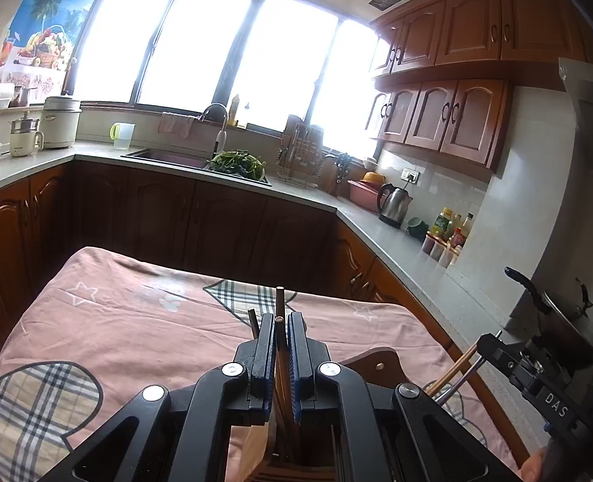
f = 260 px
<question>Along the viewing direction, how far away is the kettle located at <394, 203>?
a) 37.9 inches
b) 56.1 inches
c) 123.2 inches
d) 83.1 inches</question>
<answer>b)</answer>
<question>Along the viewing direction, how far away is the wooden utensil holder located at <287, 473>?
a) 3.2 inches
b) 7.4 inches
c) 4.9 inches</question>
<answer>c)</answer>
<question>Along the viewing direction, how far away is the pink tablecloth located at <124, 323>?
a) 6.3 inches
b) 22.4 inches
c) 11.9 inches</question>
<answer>c)</answer>
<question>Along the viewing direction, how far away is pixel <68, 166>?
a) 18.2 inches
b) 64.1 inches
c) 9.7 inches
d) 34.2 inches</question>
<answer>d)</answer>
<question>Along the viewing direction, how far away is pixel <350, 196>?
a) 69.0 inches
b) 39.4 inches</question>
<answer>a)</answer>
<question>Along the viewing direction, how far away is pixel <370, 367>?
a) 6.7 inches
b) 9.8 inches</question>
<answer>a)</answer>
